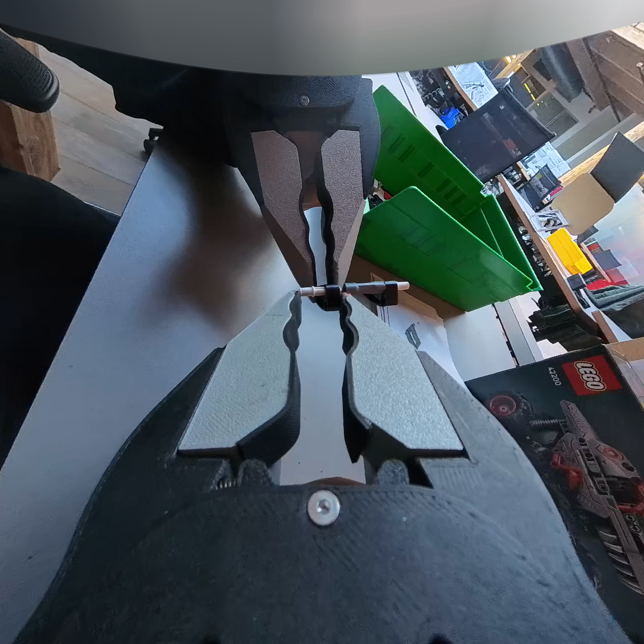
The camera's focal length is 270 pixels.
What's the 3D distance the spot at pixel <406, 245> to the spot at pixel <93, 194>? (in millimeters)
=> 1171 millimetres
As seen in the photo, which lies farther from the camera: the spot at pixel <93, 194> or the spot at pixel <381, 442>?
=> the spot at pixel <93, 194>
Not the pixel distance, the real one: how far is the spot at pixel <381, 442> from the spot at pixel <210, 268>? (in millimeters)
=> 184 millimetres
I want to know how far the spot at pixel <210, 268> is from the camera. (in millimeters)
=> 205 millimetres
